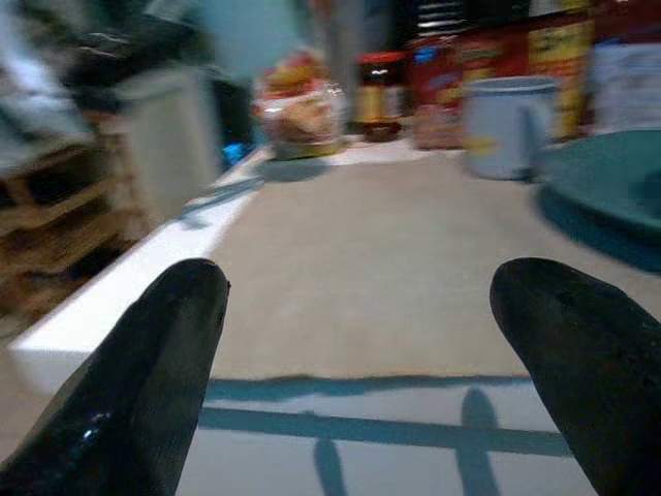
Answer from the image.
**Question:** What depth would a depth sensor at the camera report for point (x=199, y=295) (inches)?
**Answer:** 3.4 in.

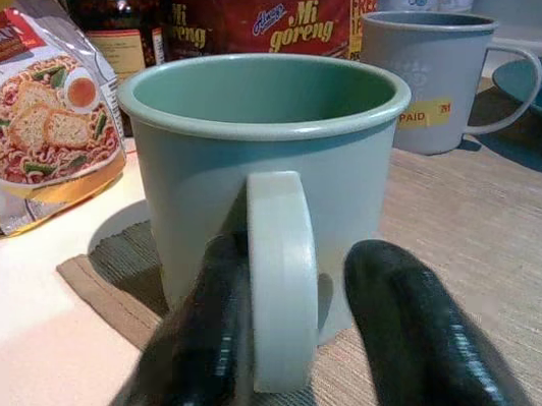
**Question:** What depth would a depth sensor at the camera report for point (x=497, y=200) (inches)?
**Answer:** 9.1 in.

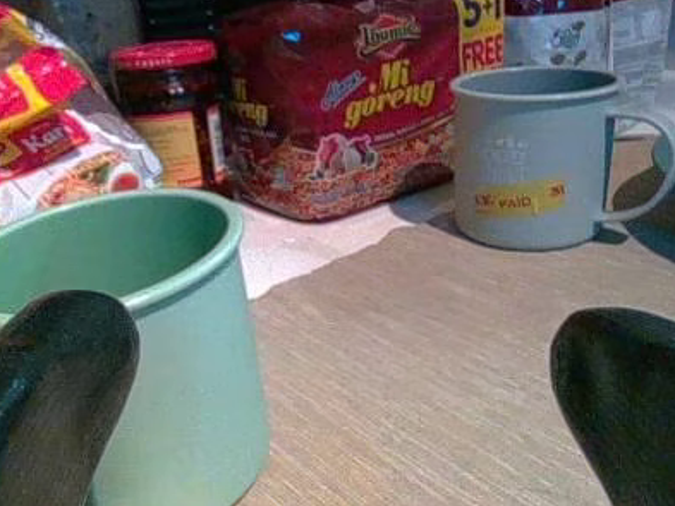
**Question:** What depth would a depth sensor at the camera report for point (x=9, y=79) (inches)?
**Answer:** 11.8 in.

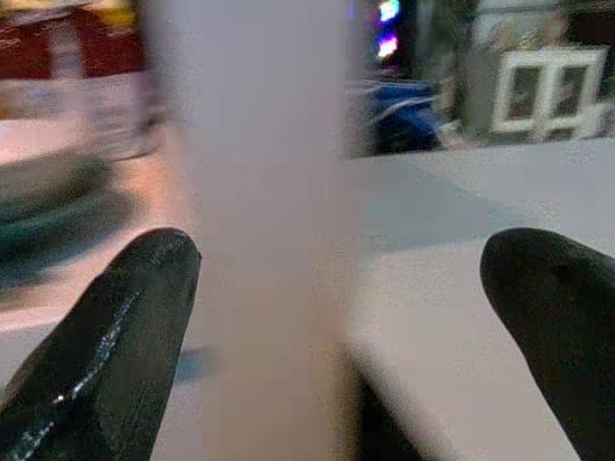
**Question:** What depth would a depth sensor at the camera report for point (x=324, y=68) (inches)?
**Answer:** 9.0 in.

